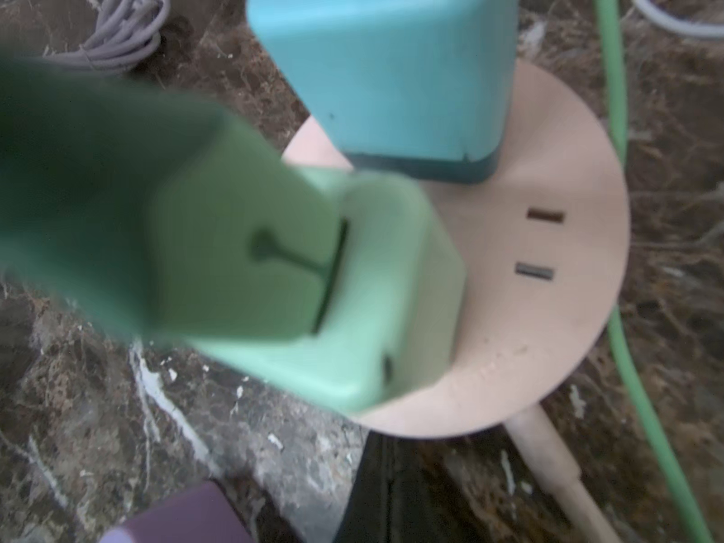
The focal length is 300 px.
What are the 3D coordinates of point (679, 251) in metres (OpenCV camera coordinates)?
(0.089, -0.005, 0.077)

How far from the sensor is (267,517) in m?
0.112

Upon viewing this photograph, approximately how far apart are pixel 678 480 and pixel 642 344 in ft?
0.102

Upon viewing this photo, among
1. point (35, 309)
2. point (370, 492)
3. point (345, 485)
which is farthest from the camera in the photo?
point (35, 309)

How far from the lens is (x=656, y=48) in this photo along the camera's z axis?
8.8 cm

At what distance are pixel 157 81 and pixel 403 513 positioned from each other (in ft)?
0.807

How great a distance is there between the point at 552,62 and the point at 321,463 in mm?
155

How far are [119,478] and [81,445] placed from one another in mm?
32

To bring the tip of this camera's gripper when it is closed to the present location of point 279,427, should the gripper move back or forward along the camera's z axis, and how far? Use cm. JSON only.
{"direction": "forward", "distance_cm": 2.2}

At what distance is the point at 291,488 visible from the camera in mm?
110

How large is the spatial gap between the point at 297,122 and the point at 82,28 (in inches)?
9.47

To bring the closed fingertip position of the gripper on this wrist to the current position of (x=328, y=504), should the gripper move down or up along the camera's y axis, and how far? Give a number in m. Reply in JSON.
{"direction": "down", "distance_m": 0.023}

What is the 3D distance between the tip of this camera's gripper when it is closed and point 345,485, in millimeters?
23

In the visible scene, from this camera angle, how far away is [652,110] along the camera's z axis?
0.086 m

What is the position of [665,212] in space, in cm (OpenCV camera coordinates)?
(8.8, -1.6, 8.0)

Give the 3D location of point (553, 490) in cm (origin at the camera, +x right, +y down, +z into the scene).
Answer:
(5.2, 5.6, 7.8)

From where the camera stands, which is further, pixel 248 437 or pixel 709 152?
pixel 248 437

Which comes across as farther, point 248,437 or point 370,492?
point 248,437

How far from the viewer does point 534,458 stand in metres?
0.079

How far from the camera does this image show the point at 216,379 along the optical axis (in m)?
0.133

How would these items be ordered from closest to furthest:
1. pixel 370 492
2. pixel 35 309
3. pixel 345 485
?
pixel 370 492 → pixel 345 485 → pixel 35 309

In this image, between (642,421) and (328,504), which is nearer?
(642,421)

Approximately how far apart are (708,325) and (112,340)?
9.26 inches

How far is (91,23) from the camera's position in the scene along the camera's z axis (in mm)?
249

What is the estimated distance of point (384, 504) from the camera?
6.4 centimetres

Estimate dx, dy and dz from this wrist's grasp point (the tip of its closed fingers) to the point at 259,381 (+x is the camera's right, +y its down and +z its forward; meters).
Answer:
(-0.048, -0.009, 0.030)

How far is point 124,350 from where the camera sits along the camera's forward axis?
0.524 feet
